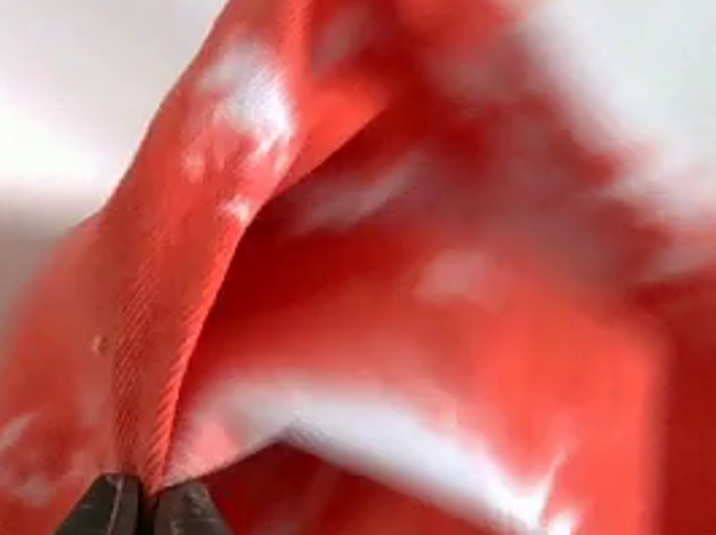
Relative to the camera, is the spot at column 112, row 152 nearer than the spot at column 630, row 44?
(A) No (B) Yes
B
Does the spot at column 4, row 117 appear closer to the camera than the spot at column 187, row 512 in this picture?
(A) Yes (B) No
B
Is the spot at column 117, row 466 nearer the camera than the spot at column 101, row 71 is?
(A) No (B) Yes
B
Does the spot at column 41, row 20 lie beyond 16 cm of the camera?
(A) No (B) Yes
B
